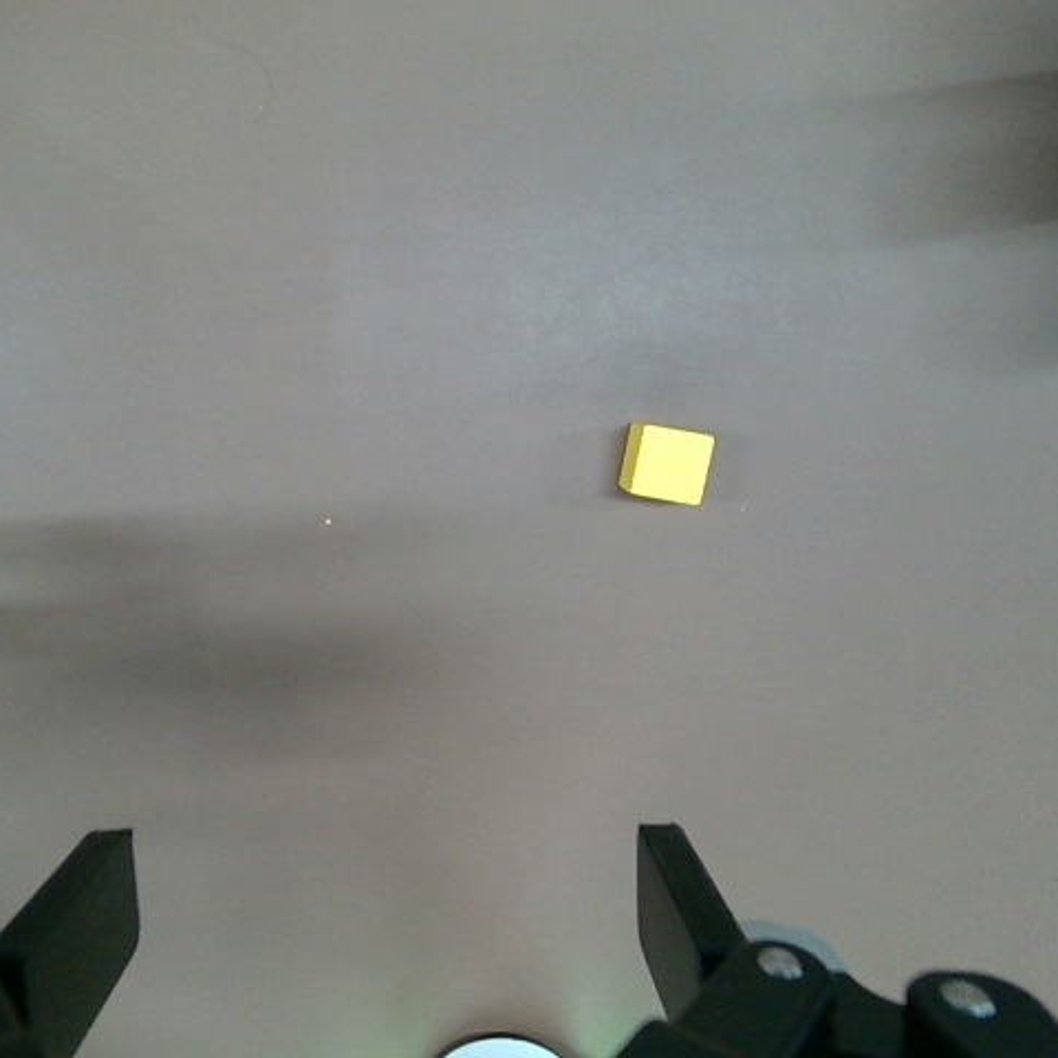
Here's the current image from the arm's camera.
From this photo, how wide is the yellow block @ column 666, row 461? 2.3 in
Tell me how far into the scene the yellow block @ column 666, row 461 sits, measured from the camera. 23.1 in
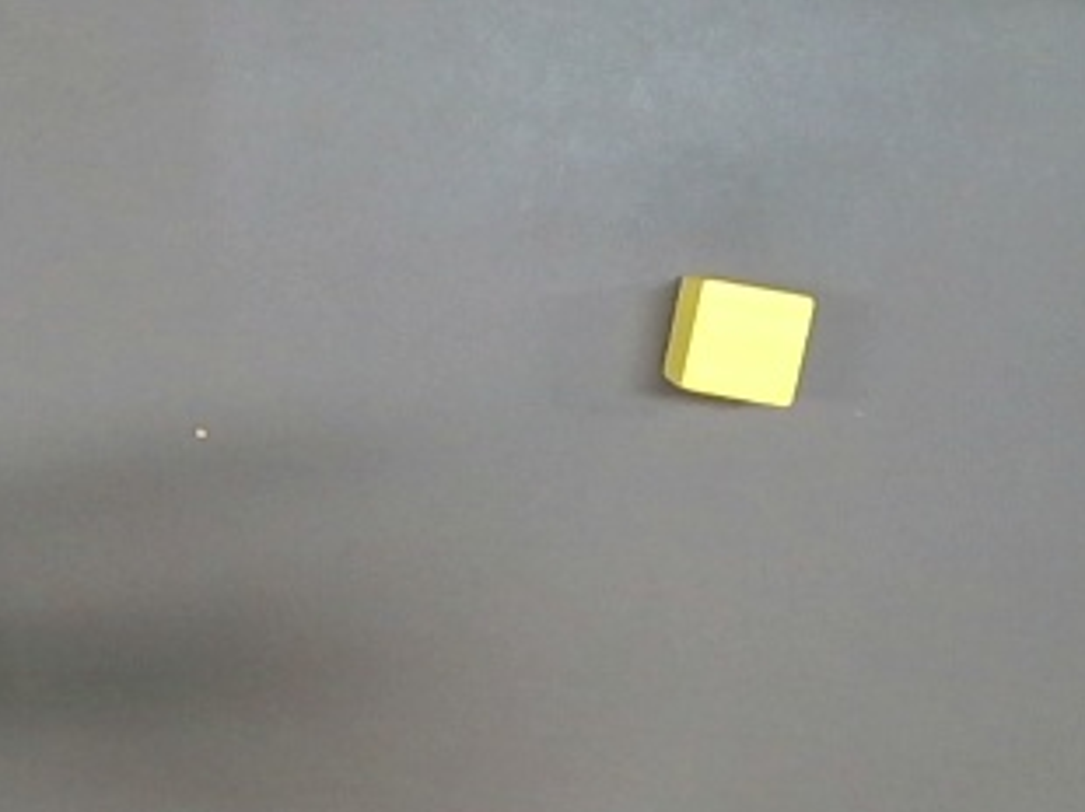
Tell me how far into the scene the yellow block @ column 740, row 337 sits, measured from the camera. 23.1 in
